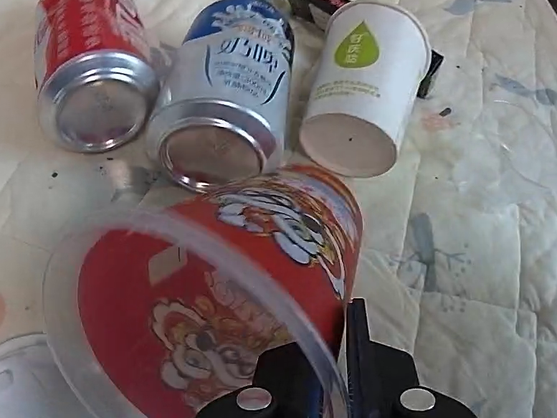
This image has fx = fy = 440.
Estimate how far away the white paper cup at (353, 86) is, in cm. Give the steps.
Physical size ≈ 5.4 cm
Endpoints: (314, 76), (413, 103)
Size in pixels = √((413 - 314)² + (103 - 76)²) = 103 px
Depth = focal length · physical size / size in pixels = 440 · 5.4 / 103 = 23.1 cm
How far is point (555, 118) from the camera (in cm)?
35.4
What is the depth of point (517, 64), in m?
0.374
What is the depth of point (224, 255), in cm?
9.2
